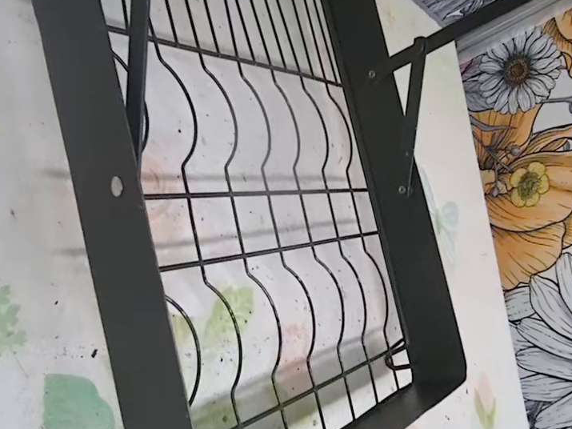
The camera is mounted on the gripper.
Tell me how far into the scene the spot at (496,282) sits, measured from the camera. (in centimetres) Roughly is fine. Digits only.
71

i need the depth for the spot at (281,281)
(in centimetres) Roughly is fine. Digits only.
38

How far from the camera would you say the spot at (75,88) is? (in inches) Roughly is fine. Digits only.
10

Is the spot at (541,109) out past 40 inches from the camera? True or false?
False

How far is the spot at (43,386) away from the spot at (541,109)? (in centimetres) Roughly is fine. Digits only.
78

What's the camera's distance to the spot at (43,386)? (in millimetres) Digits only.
246

